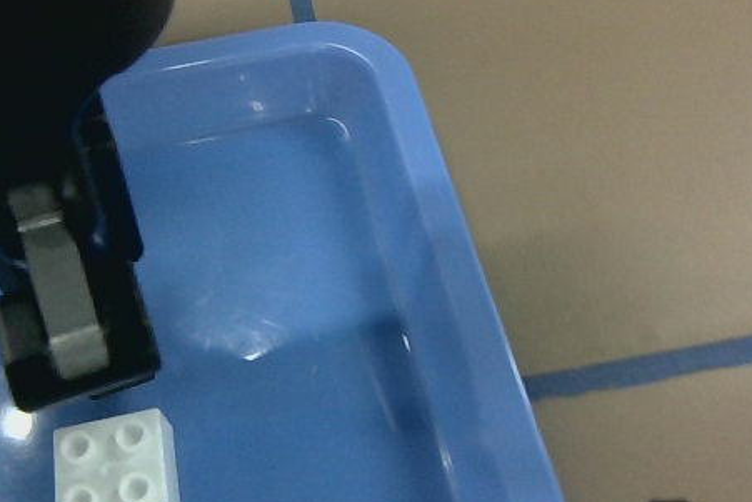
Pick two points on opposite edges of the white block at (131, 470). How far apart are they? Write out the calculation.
Actual span ≈ 3.6 cm
Edges: (55, 487), (174, 461)
Span in the image = √((174 - 55)² + (487 - 461)²) = 122 px
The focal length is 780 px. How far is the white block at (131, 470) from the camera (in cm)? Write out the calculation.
Distance from the camera = focal length · actual span / span in the image = 780 · 3.6 / 122 = 23.0 cm
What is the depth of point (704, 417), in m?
0.263
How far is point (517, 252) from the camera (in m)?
0.293
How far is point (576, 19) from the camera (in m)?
0.344
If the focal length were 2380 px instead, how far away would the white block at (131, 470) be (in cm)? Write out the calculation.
Distance from the camera = focal length · actual span / span in the image = 2380 · 3.6 / 122 = 70.2 cm
